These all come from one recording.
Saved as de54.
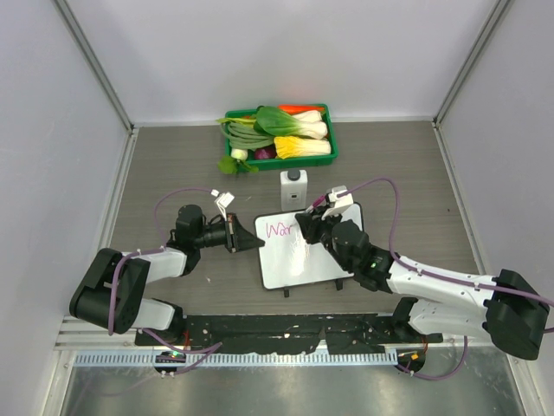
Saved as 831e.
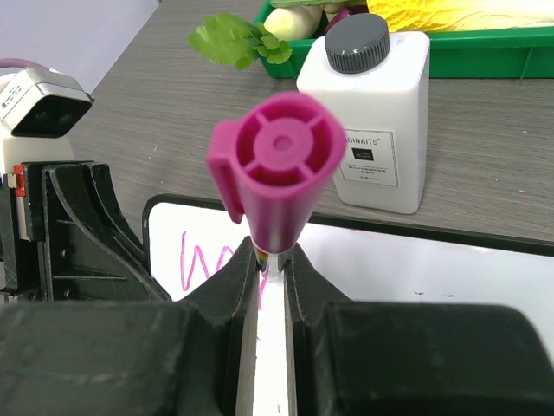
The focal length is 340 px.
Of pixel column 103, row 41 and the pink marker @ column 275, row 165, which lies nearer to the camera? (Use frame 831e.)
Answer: the pink marker @ column 275, row 165
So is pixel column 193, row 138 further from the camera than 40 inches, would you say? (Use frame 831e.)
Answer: no
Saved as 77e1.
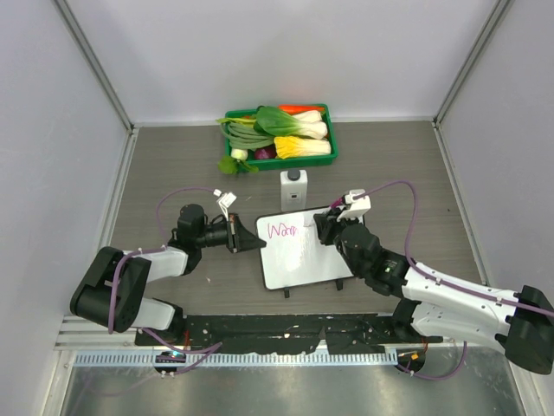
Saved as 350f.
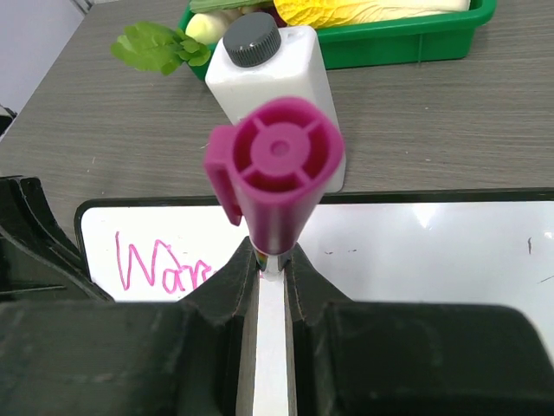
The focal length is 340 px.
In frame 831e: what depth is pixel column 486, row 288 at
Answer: about 5.9 inches
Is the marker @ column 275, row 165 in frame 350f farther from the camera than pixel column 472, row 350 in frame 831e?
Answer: yes
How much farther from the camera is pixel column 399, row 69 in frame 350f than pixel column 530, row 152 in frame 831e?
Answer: 3.2 inches
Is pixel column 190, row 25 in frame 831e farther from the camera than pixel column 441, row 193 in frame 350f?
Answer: yes
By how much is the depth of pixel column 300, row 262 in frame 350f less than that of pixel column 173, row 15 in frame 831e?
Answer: 21.2 inches
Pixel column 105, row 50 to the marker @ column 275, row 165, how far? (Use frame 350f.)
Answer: about 27.1 inches
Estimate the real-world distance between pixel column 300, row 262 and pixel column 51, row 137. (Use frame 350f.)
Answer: about 22.7 inches
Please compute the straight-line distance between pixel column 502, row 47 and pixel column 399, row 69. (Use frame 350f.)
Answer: about 4.1 inches
